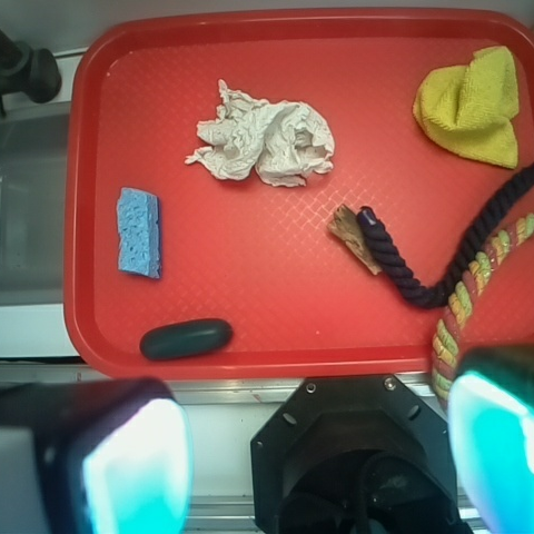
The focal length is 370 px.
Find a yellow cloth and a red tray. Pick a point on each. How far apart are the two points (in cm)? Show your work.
Yellow cloth: pixel (471, 106), depth ≈ 27.7 cm
Red tray: pixel (263, 279), depth ≈ 30.0 cm
Gap across the image ≈ 21.1 cm
Depth gap = 30.0 − 27.7 = 2.3 cm
Straight-line distance = √(gap across the image² + depth gap²) = √(21.1² + 2.3²) = 21.2 cm
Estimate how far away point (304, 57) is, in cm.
31.4
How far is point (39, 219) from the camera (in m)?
0.315
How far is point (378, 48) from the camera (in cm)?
31.5
